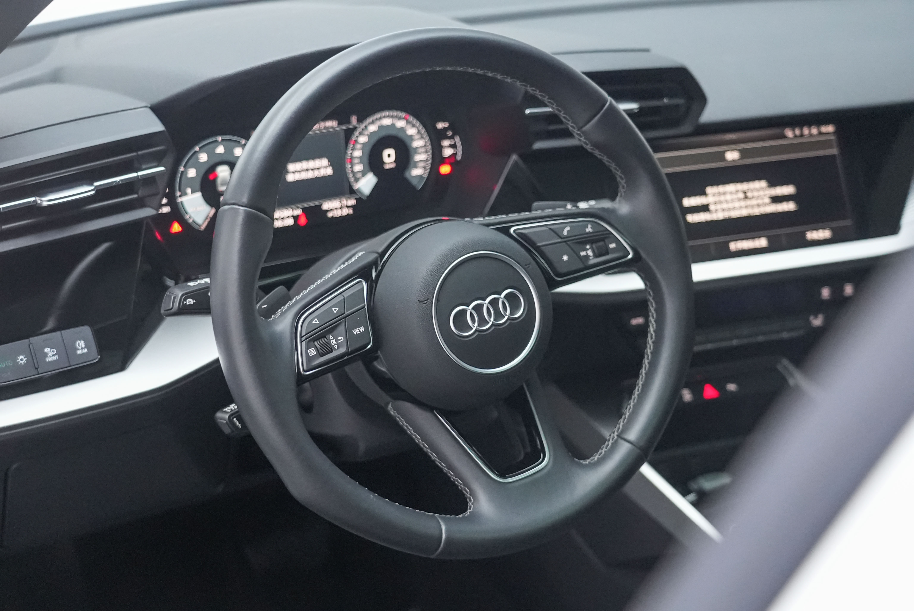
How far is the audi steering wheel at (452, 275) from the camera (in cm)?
94.4
